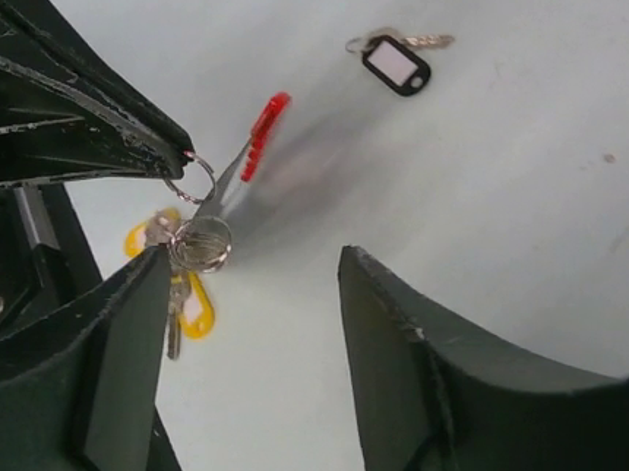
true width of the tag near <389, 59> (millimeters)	21
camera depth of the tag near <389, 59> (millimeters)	312
